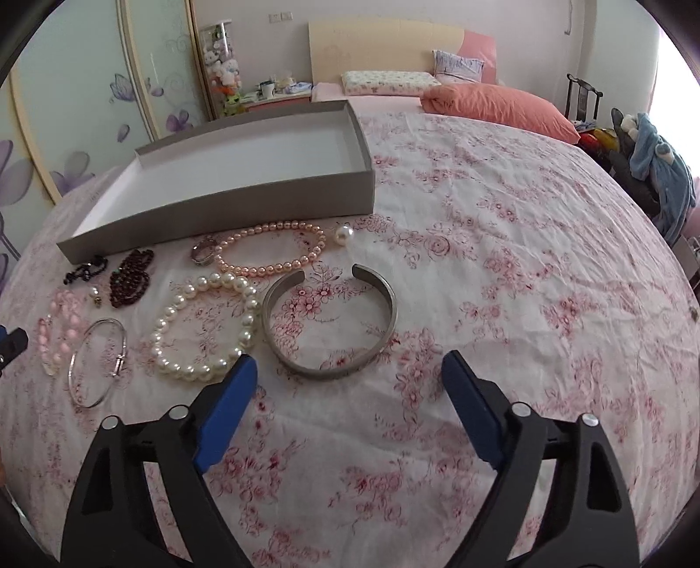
Looking through the camera, the spot at pixel (358, 81) is about 1.35 metres away.
Relative to the camera, the spot at pixel (355, 455) sits at a depth of 0.09 metres.
Comparing the spot at pixel (466, 135) and the spot at pixel (473, 96), the smaller distance from the camera belongs to the spot at pixel (466, 135).
Of the spot at pixel (236, 369) and the spot at pixel (127, 257), the one with the larger depth is the spot at pixel (127, 257).
From the lens, the spot at pixel (508, 427) is about 0.06 metres away.
Going straight from the spot at pixel (355, 455) to the spot at pixel (358, 81) covers 1.83 metres.
